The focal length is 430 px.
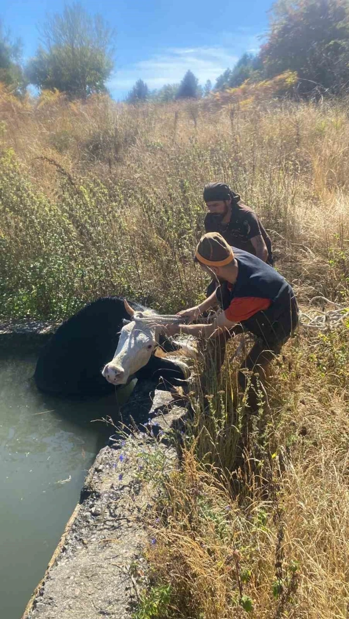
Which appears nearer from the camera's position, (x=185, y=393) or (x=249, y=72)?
(x=185, y=393)

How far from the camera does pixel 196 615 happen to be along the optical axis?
1.98 m

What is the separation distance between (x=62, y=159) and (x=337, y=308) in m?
7.55

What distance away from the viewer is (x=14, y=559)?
9.46 feet

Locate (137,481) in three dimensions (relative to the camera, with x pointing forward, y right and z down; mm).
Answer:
(2859, -244, 1137)

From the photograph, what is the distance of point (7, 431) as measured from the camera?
13.8 feet

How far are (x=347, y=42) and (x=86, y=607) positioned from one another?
15.4 m

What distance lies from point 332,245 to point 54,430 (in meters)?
4.03

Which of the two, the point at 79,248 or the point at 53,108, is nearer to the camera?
the point at 79,248

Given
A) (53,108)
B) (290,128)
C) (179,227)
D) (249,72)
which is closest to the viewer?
(179,227)

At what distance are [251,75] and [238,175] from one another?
12968 mm

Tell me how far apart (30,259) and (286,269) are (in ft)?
11.8

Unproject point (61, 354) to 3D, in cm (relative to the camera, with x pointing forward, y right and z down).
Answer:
(476, -124, 49)

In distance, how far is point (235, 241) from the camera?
15.3 feet

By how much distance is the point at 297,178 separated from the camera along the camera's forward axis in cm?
748

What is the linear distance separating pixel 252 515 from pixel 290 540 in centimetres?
37

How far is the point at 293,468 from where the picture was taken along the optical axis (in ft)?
7.88

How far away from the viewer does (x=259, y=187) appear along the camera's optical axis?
655cm

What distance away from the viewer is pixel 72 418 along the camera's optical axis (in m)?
4.39

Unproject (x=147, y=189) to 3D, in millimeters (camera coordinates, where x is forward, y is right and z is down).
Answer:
(6785, -420, -1889)

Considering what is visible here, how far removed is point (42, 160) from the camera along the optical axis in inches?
328

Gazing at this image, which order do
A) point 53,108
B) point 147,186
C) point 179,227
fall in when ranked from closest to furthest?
point 179,227, point 147,186, point 53,108
